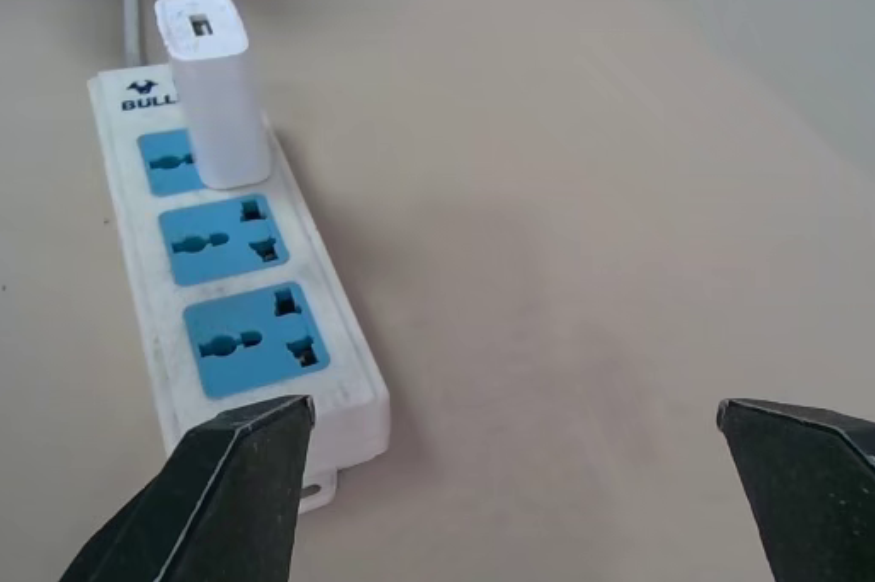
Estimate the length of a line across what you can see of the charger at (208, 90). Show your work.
Actual size ≈ 2.3 cm
Opposite edges: (179, 98), (250, 79)
Size in pixels = √((250 - 179)² + (98 - 79)²) = 73 px
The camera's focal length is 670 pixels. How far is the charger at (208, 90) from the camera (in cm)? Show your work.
Distance = focal length × actual size / size in pixels = 670 × 2.3 / 73 = 21.1 cm
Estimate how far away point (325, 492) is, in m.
0.199
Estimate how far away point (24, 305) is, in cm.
22.8
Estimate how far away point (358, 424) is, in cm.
19.1
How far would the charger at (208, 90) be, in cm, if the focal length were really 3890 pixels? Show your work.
Distance = focal length × actual size / size in pixels = 3890 × 2.3 / 73 = 122.6 cm
